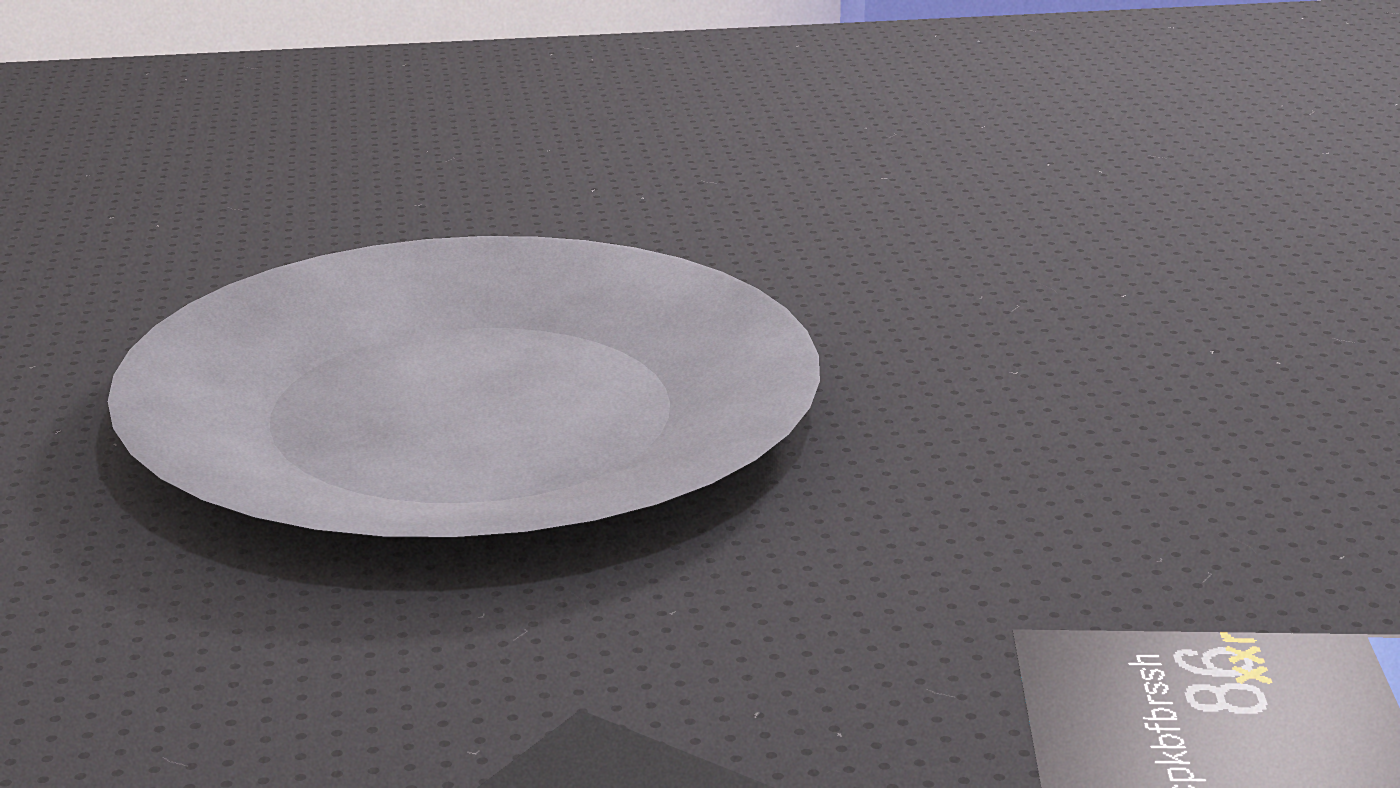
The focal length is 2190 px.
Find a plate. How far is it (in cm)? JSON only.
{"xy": [464, 386], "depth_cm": 68.8}
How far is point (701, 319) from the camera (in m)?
0.71
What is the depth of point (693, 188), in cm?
86.0
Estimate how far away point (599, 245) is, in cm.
75.5
